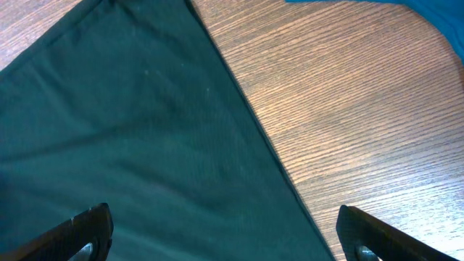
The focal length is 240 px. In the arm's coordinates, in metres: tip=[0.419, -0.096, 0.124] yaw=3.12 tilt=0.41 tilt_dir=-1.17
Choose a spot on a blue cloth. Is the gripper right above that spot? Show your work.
Blue cloth: at (442, 19)
Where the gripper would land: (254, 157)
Offset right in the image: about 0.146 m
Offset up in the image: about 0.115 m
Image right, in the arm's axes = (cos(yaw), sin(yaw)) = (cos(3.12), sin(3.12)) = (-1.000, 0.022)
Image up, in the arm's axes = (-sin(yaw), cos(yaw)) = (-0.022, -1.000)
Move = offset right * image right + offset up * image up = 0.146 * (-1.000, 0.022) + 0.115 * (-0.022, -1.000) = (-0.149, -0.112) m
New position = tip + move = (0.419, -0.096) + (-0.149, -0.112) = (0.270, -0.208) m
Length of the move = sqrt((-0.149)^2 + (-0.112)^2) = 0.186 m
Lined up (within 0.02 m)? 0.186 >= 0.02, so no
